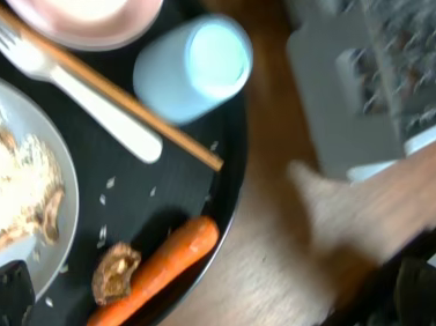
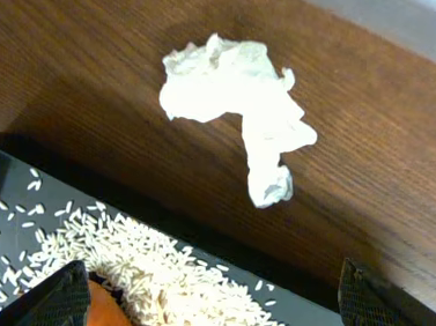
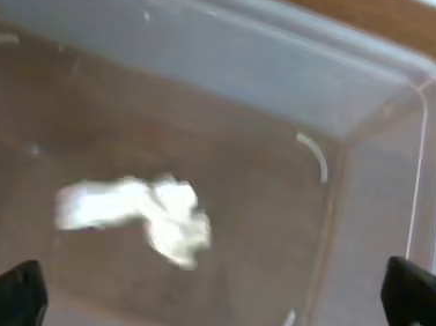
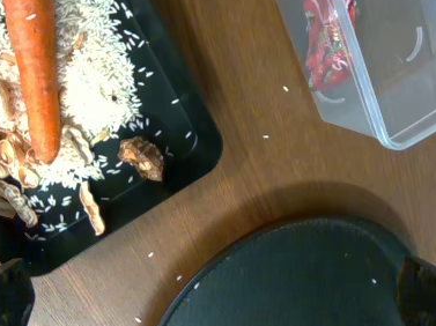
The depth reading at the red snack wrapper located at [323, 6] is twenty-seven centimetres.
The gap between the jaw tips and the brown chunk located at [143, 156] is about twenty-two centimetres.
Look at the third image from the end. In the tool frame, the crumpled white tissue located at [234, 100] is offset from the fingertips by one centimetre to the right, one centimetre up and ten centimetres forward.
